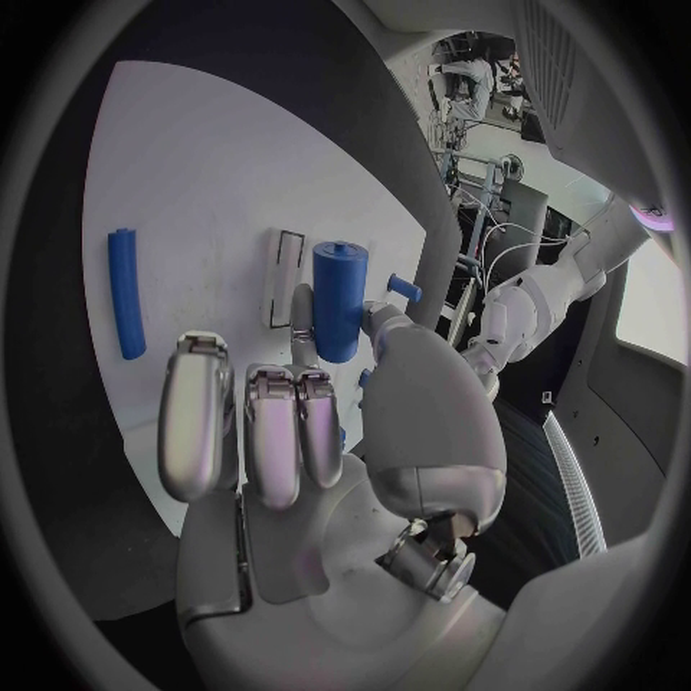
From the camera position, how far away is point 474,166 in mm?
1854

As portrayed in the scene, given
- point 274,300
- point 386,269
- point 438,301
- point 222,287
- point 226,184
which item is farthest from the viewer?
point 438,301

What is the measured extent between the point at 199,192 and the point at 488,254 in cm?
163.4

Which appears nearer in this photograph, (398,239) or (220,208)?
(220,208)

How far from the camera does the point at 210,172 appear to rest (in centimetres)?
7.5

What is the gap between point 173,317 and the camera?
88 millimetres

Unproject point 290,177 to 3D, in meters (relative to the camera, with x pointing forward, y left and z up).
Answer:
(0.111, 0.035, 0.092)

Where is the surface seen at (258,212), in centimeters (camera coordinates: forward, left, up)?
(10.6, 5.3, 6.8)

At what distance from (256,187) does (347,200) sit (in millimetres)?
84

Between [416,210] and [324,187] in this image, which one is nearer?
[324,187]

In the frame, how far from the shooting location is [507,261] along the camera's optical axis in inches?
39.54

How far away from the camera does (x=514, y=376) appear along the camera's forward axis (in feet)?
7.400

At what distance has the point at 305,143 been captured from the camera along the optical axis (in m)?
0.108

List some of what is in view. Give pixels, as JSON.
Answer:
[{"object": "long blue plastic rod", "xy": [125, 292]}, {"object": "short blue plastic cylinder", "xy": [340, 298]}]

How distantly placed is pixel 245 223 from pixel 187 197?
0.124 ft

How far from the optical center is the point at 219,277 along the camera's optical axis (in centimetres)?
10.3

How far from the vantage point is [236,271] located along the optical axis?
0.110 metres

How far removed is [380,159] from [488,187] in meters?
1.422
